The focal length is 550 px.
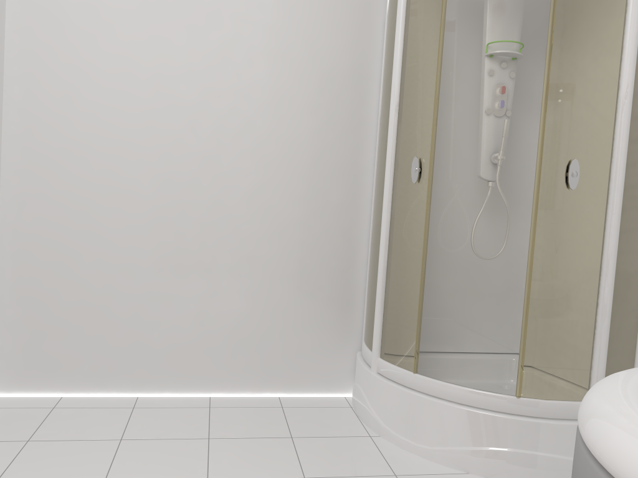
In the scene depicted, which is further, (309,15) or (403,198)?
(309,15)

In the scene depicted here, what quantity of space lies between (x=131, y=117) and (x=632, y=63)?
2032mm

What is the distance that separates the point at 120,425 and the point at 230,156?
127 centimetres

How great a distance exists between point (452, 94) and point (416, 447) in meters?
1.67

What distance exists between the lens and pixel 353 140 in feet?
8.88

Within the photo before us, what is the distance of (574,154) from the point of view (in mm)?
1942

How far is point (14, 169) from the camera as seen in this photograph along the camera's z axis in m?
2.44

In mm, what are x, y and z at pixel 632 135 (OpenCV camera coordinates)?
(1119, -370, 1971)

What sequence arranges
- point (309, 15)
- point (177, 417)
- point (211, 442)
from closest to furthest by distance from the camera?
point (211, 442)
point (177, 417)
point (309, 15)

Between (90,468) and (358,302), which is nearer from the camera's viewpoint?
(90,468)

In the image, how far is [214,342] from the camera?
8.70 feet

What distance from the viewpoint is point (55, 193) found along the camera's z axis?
247 centimetres

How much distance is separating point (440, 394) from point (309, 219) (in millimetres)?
1033

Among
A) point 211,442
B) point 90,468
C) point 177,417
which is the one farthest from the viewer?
point 177,417

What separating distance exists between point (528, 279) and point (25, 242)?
2.12 m

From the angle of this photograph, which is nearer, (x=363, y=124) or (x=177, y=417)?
(x=177, y=417)

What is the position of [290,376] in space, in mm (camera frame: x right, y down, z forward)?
(-143, 682, 2732)

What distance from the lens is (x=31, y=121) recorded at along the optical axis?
2.43 meters

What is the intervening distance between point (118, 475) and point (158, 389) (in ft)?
2.52

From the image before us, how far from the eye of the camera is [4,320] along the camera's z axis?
8.11 ft

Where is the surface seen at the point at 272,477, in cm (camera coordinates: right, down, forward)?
(-16, 83, 192)

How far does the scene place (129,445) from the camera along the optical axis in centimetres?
209

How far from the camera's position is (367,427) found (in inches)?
94.8
